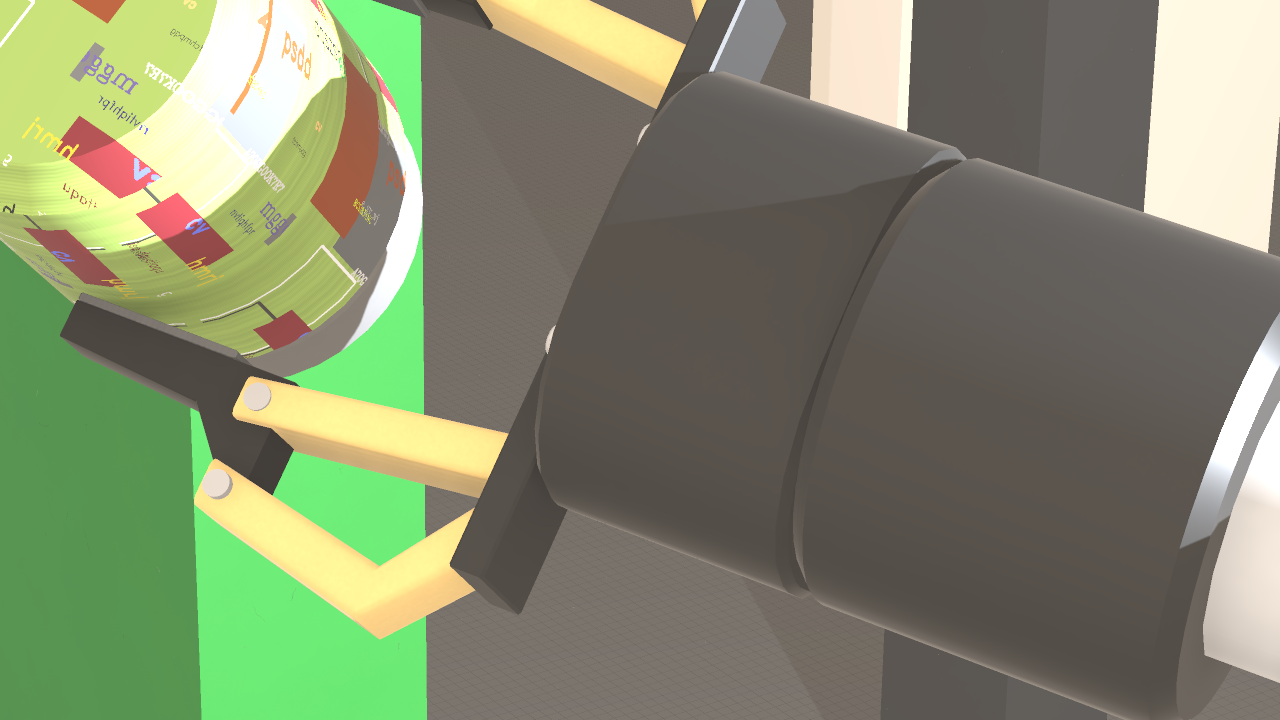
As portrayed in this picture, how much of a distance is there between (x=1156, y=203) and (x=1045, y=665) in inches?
135.39

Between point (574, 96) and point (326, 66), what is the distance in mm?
4047

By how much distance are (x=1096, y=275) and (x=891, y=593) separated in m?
0.055

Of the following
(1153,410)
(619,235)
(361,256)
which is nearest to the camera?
(1153,410)

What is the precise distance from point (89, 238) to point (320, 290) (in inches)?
2.16

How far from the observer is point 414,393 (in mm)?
1481

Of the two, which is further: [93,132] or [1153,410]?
[93,132]

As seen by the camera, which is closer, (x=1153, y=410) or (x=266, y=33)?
(x=1153, y=410)

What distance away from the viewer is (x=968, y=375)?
503 millimetres

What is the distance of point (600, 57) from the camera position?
565 mm

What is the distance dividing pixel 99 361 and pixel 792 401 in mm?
126

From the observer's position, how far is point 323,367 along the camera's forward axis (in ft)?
4.757

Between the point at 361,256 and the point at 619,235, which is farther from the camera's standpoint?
the point at 361,256

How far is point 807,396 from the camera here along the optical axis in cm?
51.5

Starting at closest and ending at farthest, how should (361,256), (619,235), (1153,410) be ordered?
1. (1153,410)
2. (619,235)
3. (361,256)

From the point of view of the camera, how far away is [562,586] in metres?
3.279

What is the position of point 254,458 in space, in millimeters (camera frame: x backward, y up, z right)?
(-558, -15, -60)

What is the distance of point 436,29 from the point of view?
486.3cm

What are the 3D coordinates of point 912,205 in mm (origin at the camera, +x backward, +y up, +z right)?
(-520, 22, 40)

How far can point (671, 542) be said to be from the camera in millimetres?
540

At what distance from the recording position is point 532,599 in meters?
3.253

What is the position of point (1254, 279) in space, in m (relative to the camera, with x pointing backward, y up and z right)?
(-0.508, 0.011, 0.087)

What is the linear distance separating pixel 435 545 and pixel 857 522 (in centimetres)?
7.0
